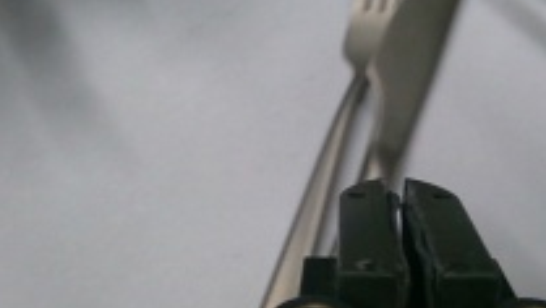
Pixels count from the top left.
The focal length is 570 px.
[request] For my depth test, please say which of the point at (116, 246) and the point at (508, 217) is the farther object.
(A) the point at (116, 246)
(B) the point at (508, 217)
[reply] (A)
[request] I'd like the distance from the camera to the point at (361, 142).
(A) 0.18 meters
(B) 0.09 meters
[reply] (A)
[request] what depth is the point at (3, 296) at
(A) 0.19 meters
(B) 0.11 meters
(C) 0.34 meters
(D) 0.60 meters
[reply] (A)
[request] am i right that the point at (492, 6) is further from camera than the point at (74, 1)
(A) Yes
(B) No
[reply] (B)
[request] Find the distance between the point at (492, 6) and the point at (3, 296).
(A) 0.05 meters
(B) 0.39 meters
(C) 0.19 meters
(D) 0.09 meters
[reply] (C)
